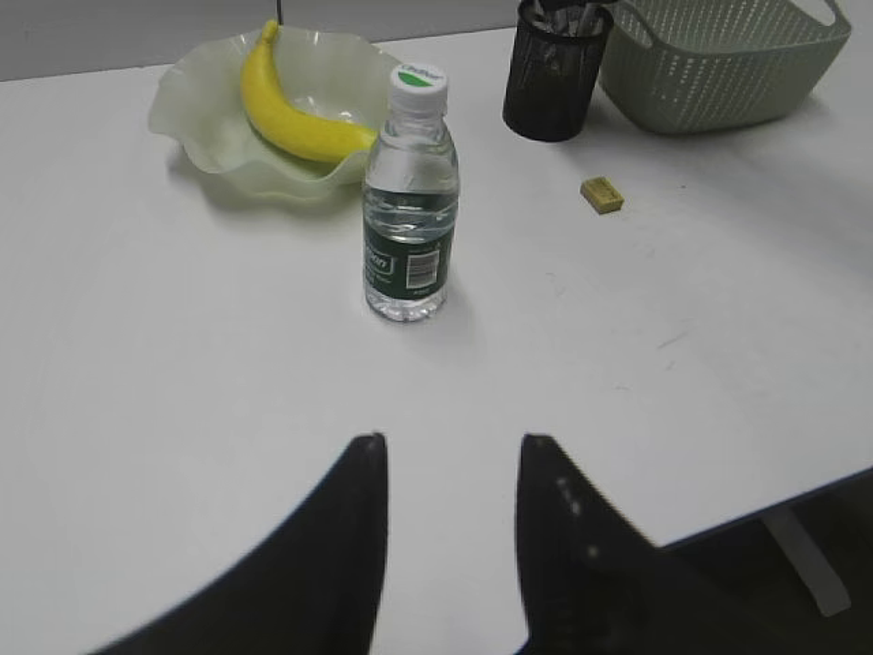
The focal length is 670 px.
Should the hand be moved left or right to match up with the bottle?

I'd say left.

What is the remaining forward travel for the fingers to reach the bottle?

27.6 cm or so.

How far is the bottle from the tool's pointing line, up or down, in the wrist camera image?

0.3 cm up in the tool frame.

